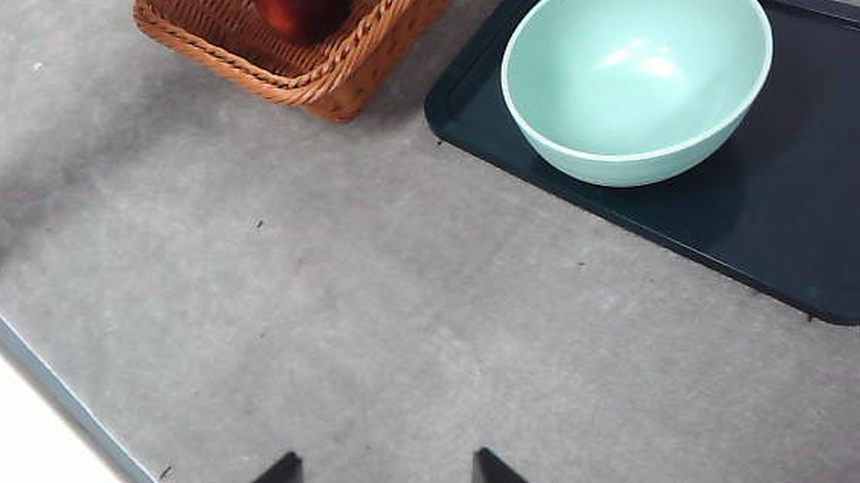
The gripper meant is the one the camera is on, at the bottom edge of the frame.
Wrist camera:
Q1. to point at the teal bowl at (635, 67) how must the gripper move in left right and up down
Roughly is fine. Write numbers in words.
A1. right: fourteen centimetres; up: six centimetres

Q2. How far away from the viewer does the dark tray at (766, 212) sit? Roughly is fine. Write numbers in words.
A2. thirty-three centimetres

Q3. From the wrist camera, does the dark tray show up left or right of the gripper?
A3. right

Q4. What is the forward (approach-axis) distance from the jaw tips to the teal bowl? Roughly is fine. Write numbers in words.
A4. thirty centimetres

